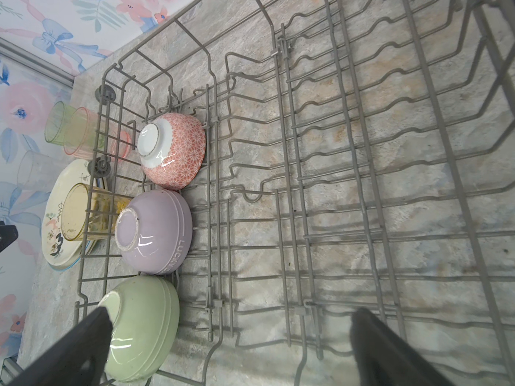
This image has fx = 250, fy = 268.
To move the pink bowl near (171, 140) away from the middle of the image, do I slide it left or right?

left

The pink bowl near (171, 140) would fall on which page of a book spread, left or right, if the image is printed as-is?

left

